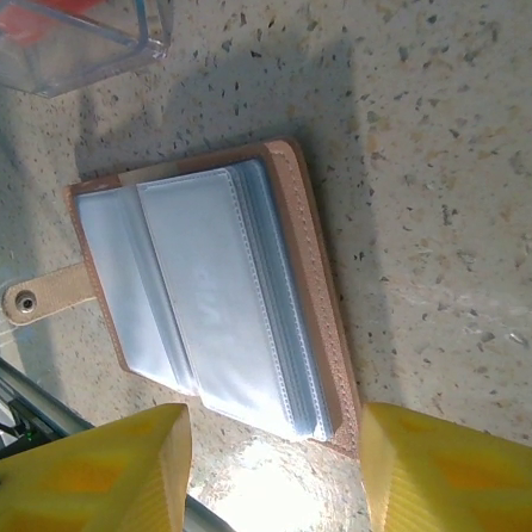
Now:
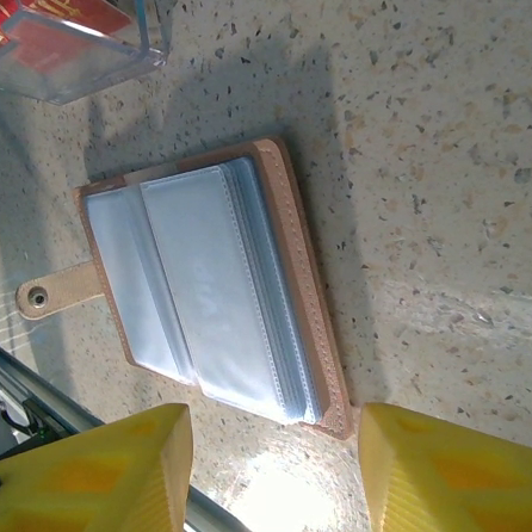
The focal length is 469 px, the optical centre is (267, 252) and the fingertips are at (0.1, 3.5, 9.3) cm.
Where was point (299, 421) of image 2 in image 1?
[309, 438]
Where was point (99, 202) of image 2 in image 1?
[91, 202]
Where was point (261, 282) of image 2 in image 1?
[271, 293]
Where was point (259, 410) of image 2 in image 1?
[264, 426]
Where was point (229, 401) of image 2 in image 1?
[232, 414]
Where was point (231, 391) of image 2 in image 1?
[234, 404]
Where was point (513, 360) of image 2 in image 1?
out of view
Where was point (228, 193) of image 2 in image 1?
[236, 198]
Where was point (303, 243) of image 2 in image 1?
[318, 253]
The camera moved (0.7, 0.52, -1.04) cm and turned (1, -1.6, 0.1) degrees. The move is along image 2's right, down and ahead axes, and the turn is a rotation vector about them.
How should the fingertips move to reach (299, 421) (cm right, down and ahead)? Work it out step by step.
Match in image 1: (309, 438)
Lens distortion: small
Corrected for the turn = (309, 438) rotated by (-1, 1.6, -0.1) degrees = (323, 448)
Parallax in y = 448 - 421 = 27 px
Pixels from centre = 448 - 252 = 196 px
Depth = (focal length * move down - pixels from centre * move ahead) / parallax = (469 * 0.52 - 196 * (-1.04)) / 27 = (243.88 - (-203.84)) / 27 = 447.72 / 27 = 16.6 cm
Right of the camera = (x - centre x) * depth / focal length = (299 - 267) * 16.6 / 469 = 1.1 cm
Down from the camera = (y - centre y) * depth / focal length = (421 - 252) * 16.6 / 469 = 6.0 cm
From the fingertips = (right, down, depth) - fingertips = (1.1, 6.0, 16.6) - (0.1, 3.5, 9.3) = (1.0, 2.5, 7.3) cm
If I closed now, would that point be between the fingertips? no
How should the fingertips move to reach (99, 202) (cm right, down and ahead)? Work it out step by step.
Match in image 1: (91, 202)
Lens distortion: small
Corrected for the turn = (91, 202) rotated by (-1, 1.6, -0.1) degrees = (106, 211)
Parallax in y = 211 - 202 = 9 px, too small to triangulate
Depth: about 22.3 cm
Right of the camera = (x - centre x) * depth / focal length = (99 - 267) * 22.3 / 469 = -8.0 cm
Down from the camera = (y - centre y) * depth / focal length = (202 - 252) * 22.3 / 469 = -2.4 cm
From the fingertips = (right, down, depth) - fingertips = (-8.0, -2.4, 22.3) - (0.1, 3.5, 9.3) = (-8.1, -5.9, 13.0) cm
If I closed now, would that point be between the fingertips? no
